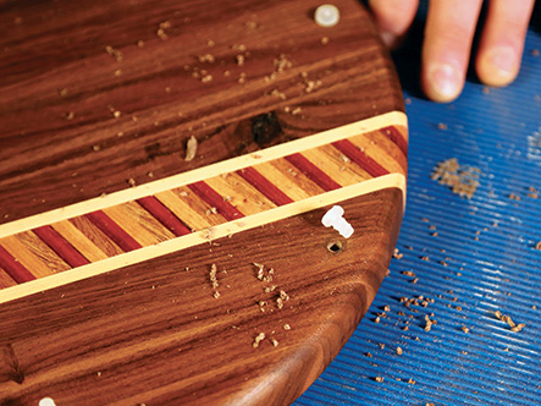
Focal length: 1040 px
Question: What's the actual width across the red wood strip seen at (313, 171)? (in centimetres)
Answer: 0.4 centimetres

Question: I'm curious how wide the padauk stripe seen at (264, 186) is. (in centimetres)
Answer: 0.4 centimetres

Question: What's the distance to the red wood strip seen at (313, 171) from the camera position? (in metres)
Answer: 0.355 metres

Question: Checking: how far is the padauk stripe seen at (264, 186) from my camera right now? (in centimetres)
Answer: 35.0 centimetres

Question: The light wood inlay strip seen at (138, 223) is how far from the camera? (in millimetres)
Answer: 343 millimetres

